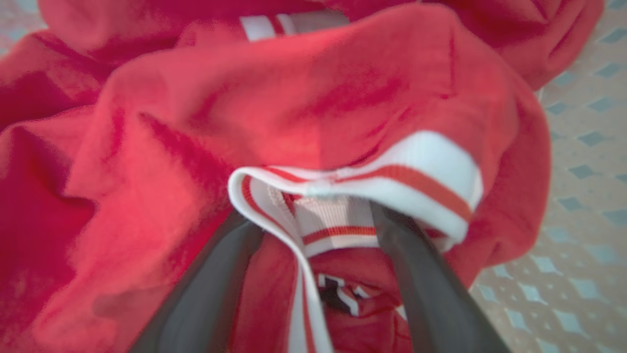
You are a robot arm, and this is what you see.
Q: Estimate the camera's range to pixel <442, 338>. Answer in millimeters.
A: 52 millimeters
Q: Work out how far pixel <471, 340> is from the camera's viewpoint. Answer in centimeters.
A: 4.9 centimeters
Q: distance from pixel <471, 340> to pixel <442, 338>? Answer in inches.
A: 0.2 inches
